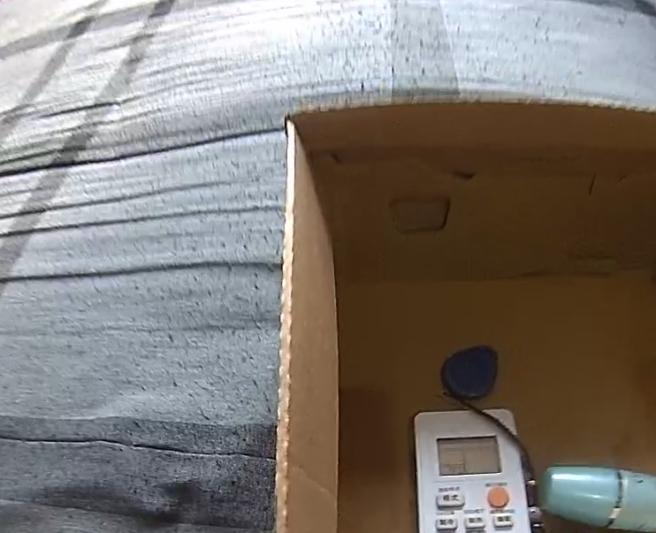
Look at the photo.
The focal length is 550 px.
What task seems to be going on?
Small items seem to be being put into or taken out of a cardboard box.
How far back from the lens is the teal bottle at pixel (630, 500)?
About 18.8 cm
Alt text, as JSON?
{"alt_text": "An open cardboard box on grey patterned fabric, holding a white remote control, a blue tag and a teal object."}
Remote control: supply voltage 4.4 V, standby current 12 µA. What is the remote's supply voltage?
The remote's supply voltage is 4.4 V.
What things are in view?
Cardboard box, remote control, blue tag, dark cord, teal object, grey fabric
